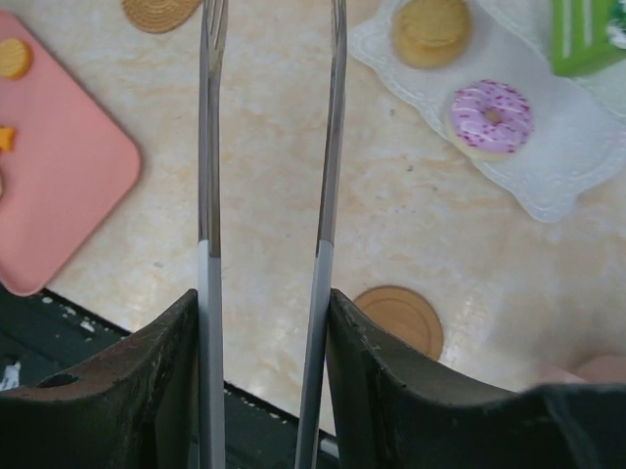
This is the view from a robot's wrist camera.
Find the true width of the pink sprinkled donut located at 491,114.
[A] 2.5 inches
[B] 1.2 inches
[A] 2.5 inches
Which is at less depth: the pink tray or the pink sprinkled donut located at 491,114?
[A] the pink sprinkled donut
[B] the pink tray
[A] the pink sprinkled donut
